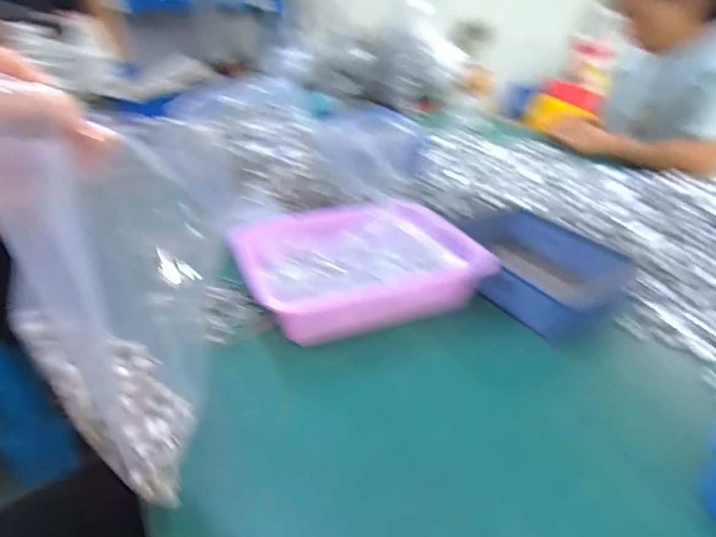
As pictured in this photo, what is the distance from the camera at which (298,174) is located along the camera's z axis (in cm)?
75.4

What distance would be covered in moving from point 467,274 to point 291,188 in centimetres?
34.4

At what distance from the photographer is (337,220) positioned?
0.681 meters

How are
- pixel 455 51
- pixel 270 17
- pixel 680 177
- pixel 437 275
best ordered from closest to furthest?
pixel 437 275, pixel 680 177, pixel 455 51, pixel 270 17

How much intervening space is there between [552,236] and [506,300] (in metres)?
0.204

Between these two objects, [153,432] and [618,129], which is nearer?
[153,432]

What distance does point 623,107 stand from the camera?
1.189 meters

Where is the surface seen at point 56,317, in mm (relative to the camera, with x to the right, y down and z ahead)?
(-250, 41, 372)

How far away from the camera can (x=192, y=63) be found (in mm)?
1338

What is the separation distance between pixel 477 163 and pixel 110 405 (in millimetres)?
949

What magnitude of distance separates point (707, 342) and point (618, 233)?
22.0cm

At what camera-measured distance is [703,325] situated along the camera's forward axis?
58.7cm

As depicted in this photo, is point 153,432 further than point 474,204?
No

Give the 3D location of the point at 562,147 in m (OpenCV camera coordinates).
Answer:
(0.546, -0.324, 1.201)

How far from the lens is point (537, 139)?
124.5 cm

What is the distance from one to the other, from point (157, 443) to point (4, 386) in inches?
52.23

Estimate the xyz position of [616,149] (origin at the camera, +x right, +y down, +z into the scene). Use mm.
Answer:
(664, -305, 1154)

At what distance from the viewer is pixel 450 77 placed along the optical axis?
1.633 m

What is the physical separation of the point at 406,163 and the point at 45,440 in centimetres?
134.1

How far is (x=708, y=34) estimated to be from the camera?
1002mm

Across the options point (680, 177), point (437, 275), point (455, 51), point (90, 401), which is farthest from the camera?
point (455, 51)

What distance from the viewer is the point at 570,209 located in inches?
30.25

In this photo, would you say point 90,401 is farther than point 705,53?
No
